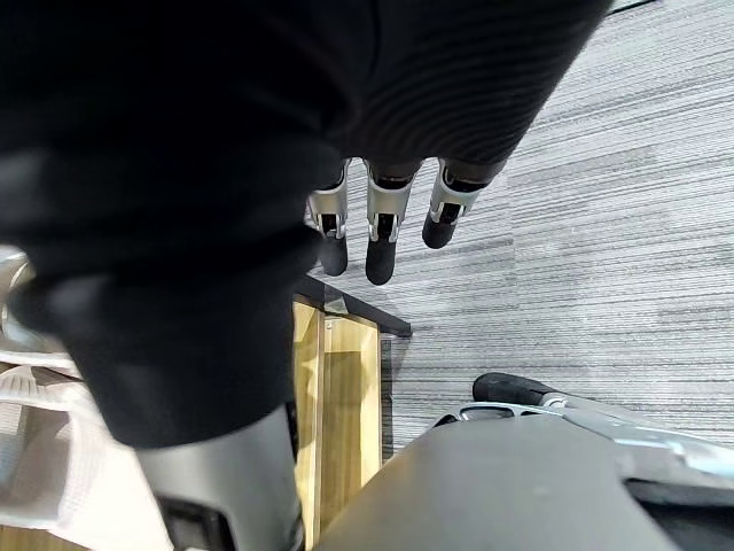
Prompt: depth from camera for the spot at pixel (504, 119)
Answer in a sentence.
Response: From the lens, the spot at pixel (504, 119) is about 7.0 cm away.

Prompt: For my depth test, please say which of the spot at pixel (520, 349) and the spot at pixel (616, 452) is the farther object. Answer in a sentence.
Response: Of the spot at pixel (520, 349) and the spot at pixel (616, 452), the one farther from the camera is the spot at pixel (520, 349).

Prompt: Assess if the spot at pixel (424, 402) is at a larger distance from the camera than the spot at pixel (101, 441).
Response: yes

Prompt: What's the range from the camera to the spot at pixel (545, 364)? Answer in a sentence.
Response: The distance between the lens and the spot at pixel (545, 364) is 48.7 cm.

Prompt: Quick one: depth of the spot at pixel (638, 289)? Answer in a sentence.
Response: The distance from the camera to the spot at pixel (638, 289) is 46.6 cm.

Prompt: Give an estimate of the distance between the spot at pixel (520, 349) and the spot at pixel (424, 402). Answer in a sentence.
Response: Going straight from the spot at pixel (520, 349) to the spot at pixel (424, 402) covers 16.3 cm.

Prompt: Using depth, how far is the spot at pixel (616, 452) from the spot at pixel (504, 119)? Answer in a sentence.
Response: The actual distance between the spot at pixel (616, 452) and the spot at pixel (504, 119) is close to 16.2 cm.

